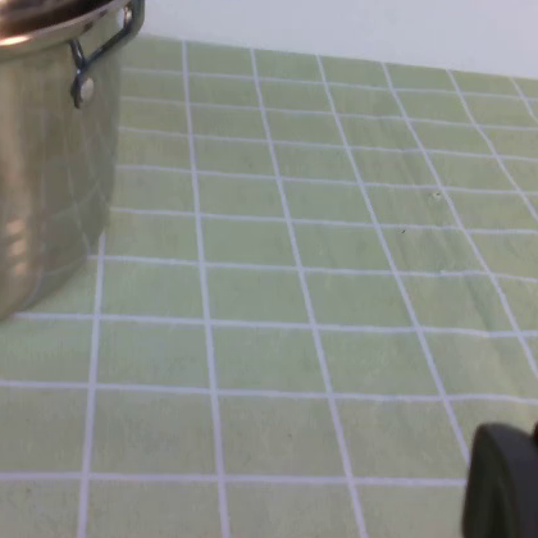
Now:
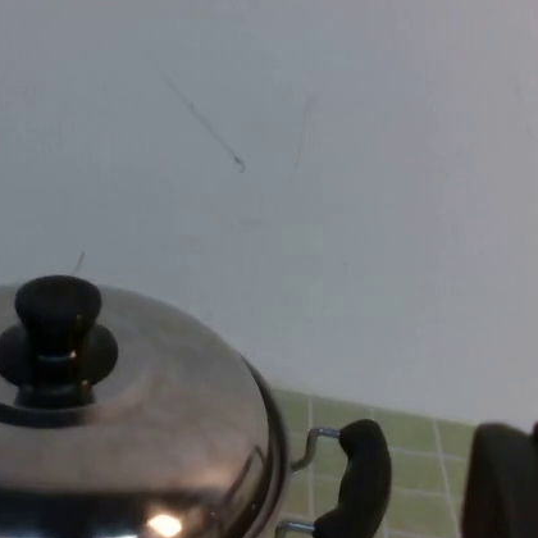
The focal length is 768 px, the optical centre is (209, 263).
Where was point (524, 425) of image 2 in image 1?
[410, 52]
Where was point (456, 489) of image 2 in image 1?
[344, 105]
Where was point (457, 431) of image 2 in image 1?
[343, 61]
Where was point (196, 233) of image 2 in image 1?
out of view
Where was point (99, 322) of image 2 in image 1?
out of view
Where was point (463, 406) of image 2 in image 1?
[348, 35]
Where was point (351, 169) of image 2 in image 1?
out of view
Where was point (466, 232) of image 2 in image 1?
out of view
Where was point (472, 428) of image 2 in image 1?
[357, 58]
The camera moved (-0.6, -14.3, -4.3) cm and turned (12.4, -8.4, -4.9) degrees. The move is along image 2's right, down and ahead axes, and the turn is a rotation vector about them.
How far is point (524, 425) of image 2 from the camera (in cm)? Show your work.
Same point in image 1: (410, 52)
Lens distortion: small
Corrected for the turn = (410, 52) rotated by (-12.4, 8.4, 4.9) degrees = (538, 240)
Shift in y = 240 - 425 = -185 px
Pixels from centre = 240 - 263 = -23 px
Depth = (focal length · move down - pixels from centre · move ahead) / shift = (768 · (-14.3) - (-23) · (-4.3)) / (-185) = (-10982.4 - 98.9) / (-185) = -11081.3 / (-185) = 59.9 cm
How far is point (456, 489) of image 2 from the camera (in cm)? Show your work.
Same point in image 1: (344, 105)
Lens distortion: small
Corrected for the turn = (344, 105) rotated by (-12.4, 8.4, 4.9) degrees = (467, 288)
Shift in y = 288 - 489 = -201 px
Pixels from centre = 288 - 263 = 25 px
Depth = (focal length · move down - pixels from centre · move ahead) / shift = (768 · (-14.3) - 25 · (-4.3)) / (-201) = (-10982.4 - (-107.5)) / (-201) = -10874.9 / (-201) = 54.1 cm
